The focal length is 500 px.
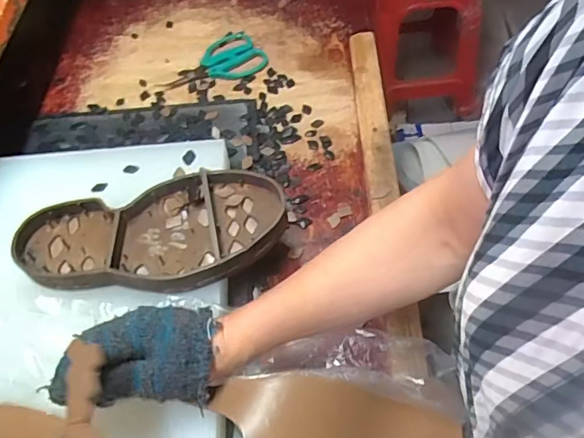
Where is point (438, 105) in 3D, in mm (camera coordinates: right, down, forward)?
(548, -427, 1882)

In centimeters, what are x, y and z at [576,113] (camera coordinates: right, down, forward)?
(12.7, -4.7, 22.3)

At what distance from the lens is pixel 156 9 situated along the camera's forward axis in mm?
838

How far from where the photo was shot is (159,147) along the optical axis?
0.578 metres

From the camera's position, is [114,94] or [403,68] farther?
[403,68]

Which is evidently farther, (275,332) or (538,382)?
(275,332)

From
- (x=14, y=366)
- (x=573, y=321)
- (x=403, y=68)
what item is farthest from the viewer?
(x=403, y=68)

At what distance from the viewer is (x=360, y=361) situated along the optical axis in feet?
1.353

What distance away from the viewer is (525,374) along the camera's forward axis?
0.803ft

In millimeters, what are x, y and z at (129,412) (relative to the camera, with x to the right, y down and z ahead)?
(-128, 152, 400)

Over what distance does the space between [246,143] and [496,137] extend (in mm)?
382

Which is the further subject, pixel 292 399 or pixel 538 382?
pixel 292 399

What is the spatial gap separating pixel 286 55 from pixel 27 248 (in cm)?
43.7

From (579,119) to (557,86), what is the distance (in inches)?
1.25

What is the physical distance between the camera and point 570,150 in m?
0.224

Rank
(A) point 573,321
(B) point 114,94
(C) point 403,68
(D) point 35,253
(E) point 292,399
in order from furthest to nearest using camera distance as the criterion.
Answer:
(C) point 403,68 > (B) point 114,94 > (D) point 35,253 > (E) point 292,399 > (A) point 573,321

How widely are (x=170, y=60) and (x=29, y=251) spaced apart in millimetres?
388

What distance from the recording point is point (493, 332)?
0.260 meters

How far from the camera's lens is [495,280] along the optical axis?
0.256 m

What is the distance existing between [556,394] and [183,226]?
0.357 meters

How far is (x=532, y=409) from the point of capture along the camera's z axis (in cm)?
24.1

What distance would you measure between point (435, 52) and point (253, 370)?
191.9 cm

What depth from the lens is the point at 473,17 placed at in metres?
1.504
